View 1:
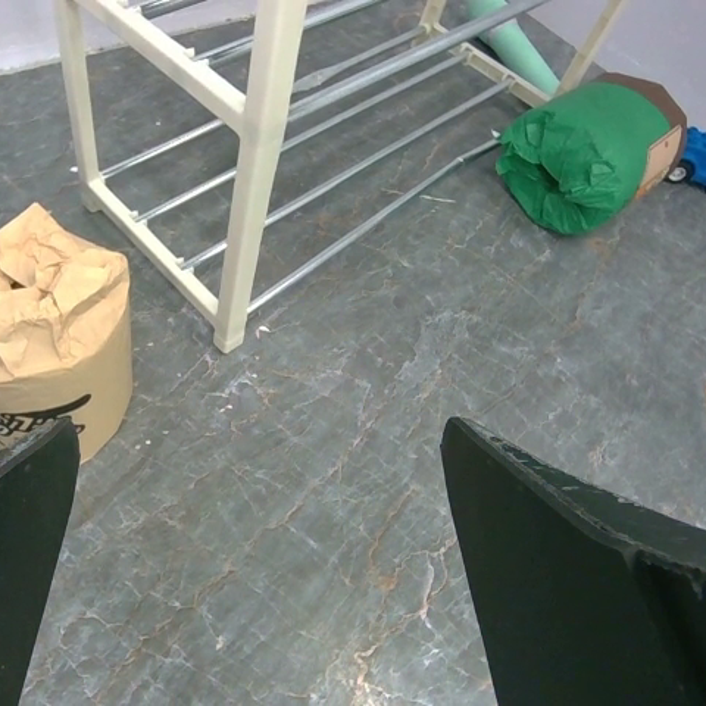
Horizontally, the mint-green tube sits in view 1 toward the right.
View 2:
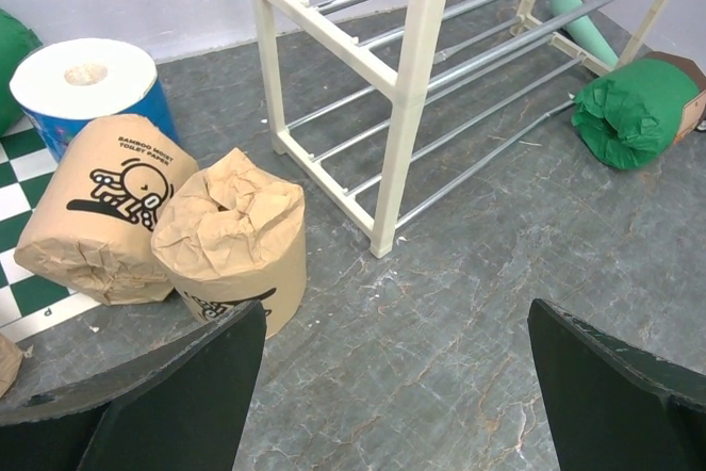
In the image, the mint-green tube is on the right.
